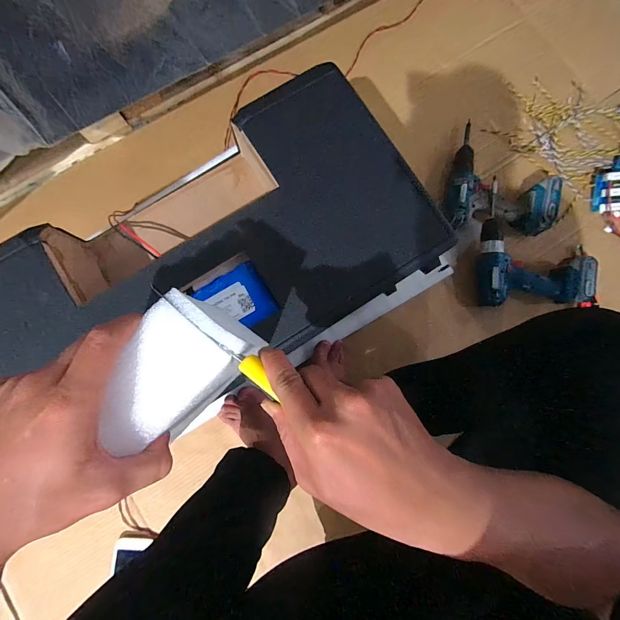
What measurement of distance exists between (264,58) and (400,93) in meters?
0.335

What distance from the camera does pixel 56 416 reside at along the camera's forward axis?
0.559 feet

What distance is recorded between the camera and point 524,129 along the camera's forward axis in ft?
2.254

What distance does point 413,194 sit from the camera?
1.155ft

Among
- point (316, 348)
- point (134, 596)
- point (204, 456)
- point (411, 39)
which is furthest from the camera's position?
point (411, 39)

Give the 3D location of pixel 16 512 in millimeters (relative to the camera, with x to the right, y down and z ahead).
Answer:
(-161, 111, 164)

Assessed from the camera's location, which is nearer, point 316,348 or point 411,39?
point 316,348

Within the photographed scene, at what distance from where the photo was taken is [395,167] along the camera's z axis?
35.6cm

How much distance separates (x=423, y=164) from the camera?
0.705 m

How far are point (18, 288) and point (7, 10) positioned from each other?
1.152ft

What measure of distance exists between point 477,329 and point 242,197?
53.6 centimetres

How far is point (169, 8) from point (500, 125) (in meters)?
0.696

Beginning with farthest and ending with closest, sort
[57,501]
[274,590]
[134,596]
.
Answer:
[274,590] → [134,596] → [57,501]

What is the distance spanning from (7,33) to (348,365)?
2.326 ft

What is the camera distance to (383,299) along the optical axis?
0.577 m

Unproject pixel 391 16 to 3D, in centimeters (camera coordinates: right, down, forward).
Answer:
(19.8, -71.3, 72.7)

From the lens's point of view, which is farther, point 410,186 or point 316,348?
point 316,348

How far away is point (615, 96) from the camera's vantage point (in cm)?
69.6

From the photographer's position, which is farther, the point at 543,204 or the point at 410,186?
the point at 543,204

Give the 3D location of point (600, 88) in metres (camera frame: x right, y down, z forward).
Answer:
(0.687, -0.524, 0.706)

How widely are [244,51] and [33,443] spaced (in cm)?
84.6

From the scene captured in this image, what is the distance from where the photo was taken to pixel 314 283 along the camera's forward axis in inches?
13.54

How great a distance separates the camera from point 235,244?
0.352m
